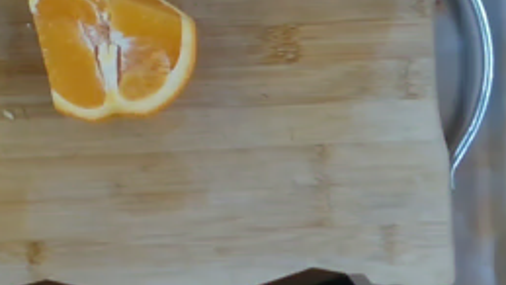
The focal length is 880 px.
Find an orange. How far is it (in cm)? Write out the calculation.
Pixel: (114, 32)
Edges: (41, 48), (194, 31)
Span in pixels = √((194 - 41)² + (48 - 31)²) = 154 px
Real span ≈ 6.8 cm
Depth = focal length × real span / span in pixels = 880 × 6.8 / 154 = 38.9 cm
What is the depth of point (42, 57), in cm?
42.2
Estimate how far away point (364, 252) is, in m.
0.427
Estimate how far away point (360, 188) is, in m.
0.426
